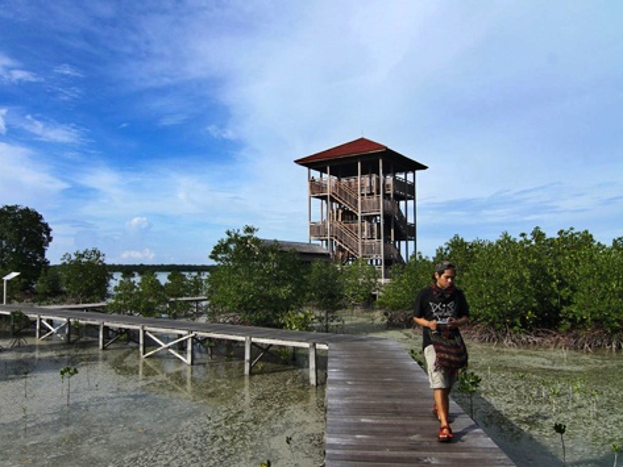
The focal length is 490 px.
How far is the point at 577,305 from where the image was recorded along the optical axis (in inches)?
592

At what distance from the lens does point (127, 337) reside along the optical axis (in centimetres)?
1846

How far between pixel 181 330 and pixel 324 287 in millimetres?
9039

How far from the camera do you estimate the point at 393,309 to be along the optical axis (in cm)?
2169

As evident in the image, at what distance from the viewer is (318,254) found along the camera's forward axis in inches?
1129

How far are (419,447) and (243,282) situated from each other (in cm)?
1177

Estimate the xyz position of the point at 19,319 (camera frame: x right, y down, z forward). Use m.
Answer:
(-11.73, 3.44, 19.47)

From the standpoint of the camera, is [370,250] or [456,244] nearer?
[456,244]

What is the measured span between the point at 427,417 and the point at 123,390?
25.1 ft

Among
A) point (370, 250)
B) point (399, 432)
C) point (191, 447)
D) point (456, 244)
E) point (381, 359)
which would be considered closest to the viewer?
point (399, 432)

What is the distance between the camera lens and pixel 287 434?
25.8 feet

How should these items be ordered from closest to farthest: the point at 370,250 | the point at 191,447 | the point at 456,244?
the point at 191,447
the point at 456,244
the point at 370,250

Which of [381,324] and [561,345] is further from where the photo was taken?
[381,324]

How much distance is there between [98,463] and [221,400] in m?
3.42

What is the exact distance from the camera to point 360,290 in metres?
26.3

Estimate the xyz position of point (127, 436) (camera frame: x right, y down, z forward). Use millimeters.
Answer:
(-2982, 3284, 7854)

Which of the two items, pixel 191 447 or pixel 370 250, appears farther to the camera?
pixel 370 250

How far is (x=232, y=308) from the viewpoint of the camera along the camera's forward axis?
1629 cm

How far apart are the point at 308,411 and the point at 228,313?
892 cm

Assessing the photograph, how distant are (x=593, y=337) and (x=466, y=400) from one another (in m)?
7.74

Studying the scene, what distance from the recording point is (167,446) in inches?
290

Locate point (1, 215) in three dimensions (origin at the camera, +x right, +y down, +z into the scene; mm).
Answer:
(-27443, -1618, 43017)

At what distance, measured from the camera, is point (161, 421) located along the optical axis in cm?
858
